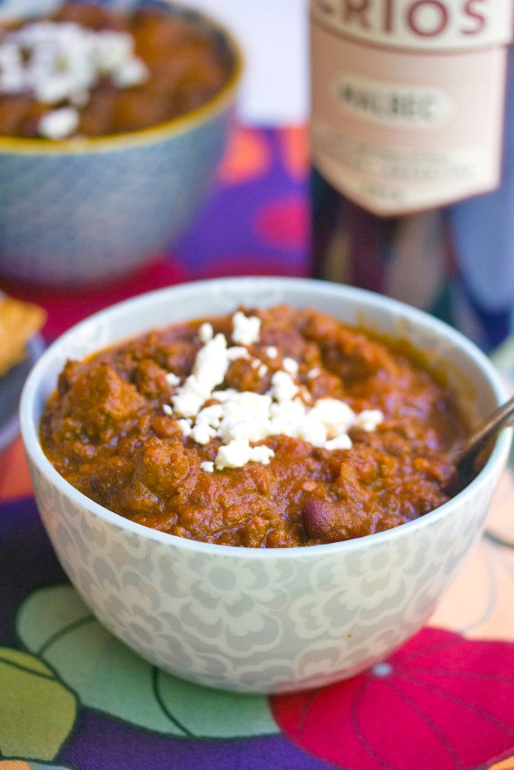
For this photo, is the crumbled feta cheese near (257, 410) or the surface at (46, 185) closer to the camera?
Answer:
I'd say the crumbled feta cheese near (257, 410).
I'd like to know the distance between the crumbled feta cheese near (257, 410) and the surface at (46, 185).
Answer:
Straight line: 16.6 cm.
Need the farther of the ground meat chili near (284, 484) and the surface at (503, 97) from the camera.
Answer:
The surface at (503, 97) is farther.
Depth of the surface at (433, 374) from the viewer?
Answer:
It's about 45.2 cm away.
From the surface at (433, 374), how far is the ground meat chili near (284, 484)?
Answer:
~8.7 cm
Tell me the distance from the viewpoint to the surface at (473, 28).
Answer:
Close to 46.5 cm.
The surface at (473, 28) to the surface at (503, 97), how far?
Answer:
About 2.7 cm apart.
